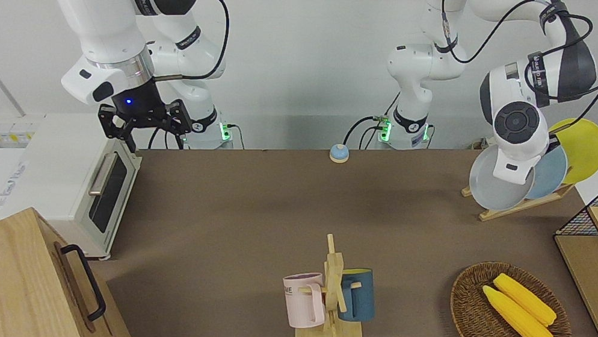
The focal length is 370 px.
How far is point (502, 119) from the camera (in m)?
0.654
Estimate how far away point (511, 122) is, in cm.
64.8
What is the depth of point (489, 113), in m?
0.711
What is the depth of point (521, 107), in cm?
63.6
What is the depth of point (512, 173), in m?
0.776
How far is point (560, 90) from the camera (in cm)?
65.0
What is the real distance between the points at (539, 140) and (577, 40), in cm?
17.7
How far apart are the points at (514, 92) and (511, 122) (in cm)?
6.0
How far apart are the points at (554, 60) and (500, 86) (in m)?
0.090
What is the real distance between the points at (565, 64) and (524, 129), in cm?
12.9
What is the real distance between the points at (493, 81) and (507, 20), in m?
0.181
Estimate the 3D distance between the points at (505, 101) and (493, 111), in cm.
3.9
